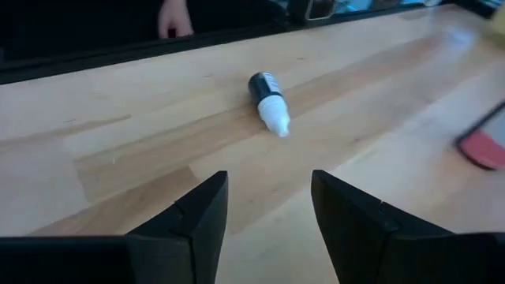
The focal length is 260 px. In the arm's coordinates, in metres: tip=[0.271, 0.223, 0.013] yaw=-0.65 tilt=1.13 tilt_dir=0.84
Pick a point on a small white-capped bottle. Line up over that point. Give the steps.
Small white-capped bottle: at (263, 85)
Going straight down, the gripper lands at: (263, 213)
Offset right in the image ≈ -0.003 m
Offset up in the image ≈ 0.080 m
Image right, in the arm's axes = (cos(yaw), sin(yaw)) = (cos(-0.65), sin(-0.65)) = (0.796, -0.605)
Image up, in the arm's axes = (-sin(yaw), cos(yaw)) = (0.605, 0.796)
Move = offset right × image right + offset up × image up = -0.003 × (0.796, -0.605) + 0.080 × (0.605, 0.796) = (0.046, 0.065) m
Goal = tip + move = (0.271, 0.223) + (0.046, 0.065) = (0.317, 0.288) m
Length of the move = √(0.046² + 0.065²) = 0.080 m
Lined up to begin with (within 0.02 m)? 0.080 ≥ 0.02, so no
